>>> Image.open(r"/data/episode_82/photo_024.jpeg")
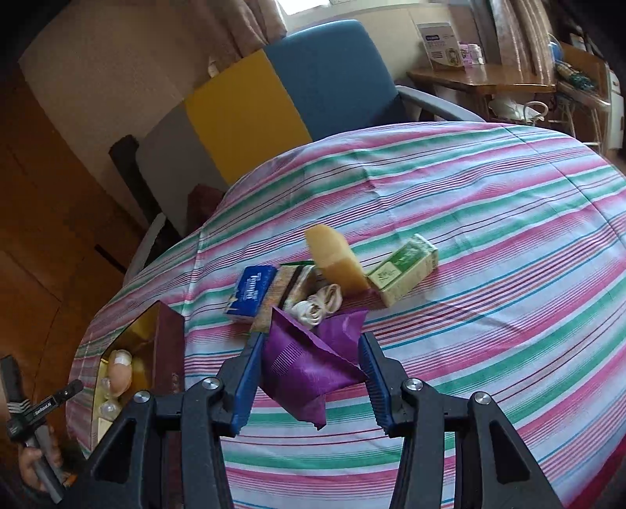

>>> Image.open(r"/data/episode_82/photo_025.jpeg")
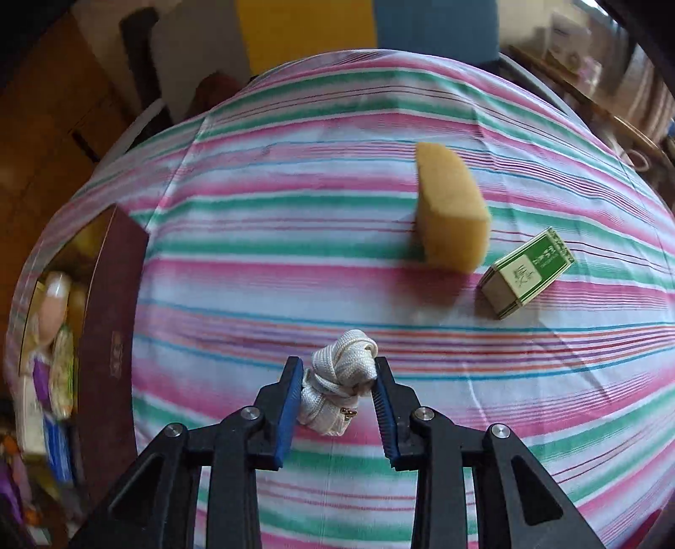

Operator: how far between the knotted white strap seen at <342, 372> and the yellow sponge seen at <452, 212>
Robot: Around 9.3 cm
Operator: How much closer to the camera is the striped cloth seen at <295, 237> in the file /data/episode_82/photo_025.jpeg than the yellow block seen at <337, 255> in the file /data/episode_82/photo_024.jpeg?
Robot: 4.0 cm
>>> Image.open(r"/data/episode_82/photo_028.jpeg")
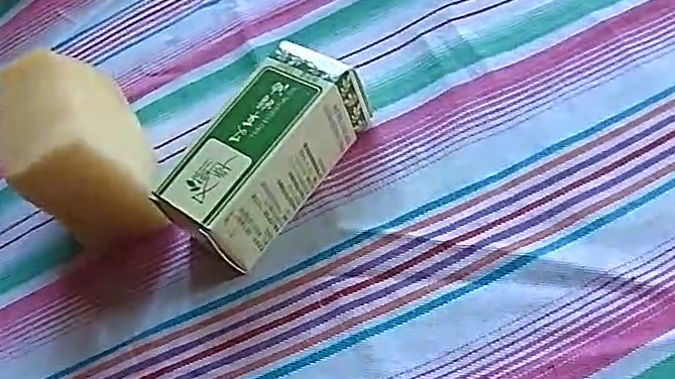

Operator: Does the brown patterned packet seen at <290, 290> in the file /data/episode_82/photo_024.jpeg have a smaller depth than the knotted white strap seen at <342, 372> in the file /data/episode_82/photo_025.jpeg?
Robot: No
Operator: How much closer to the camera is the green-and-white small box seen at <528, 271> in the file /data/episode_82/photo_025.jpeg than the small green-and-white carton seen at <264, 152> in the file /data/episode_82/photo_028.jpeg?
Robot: 6.3 cm
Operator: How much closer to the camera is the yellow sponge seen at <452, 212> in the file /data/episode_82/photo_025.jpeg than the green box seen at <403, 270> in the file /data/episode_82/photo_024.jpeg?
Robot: 9.5 cm
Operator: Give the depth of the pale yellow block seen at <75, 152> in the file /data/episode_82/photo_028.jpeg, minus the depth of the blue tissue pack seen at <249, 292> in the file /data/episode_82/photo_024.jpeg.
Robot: -9.5 cm
